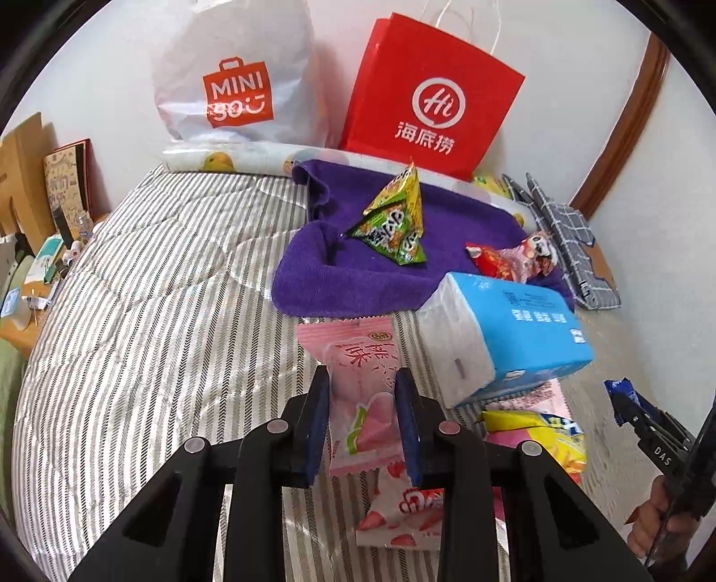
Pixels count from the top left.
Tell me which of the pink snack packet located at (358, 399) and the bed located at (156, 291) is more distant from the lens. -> The bed
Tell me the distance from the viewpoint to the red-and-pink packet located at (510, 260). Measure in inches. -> Approx. 12.4 in
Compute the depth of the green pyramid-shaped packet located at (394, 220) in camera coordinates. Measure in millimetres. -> Approx. 242 mm
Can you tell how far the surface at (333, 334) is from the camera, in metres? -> Approx. 0.127 m
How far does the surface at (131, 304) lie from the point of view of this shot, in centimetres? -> Approx. 15.8 cm
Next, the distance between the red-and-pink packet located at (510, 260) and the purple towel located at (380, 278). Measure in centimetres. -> Approx. 21.5 cm
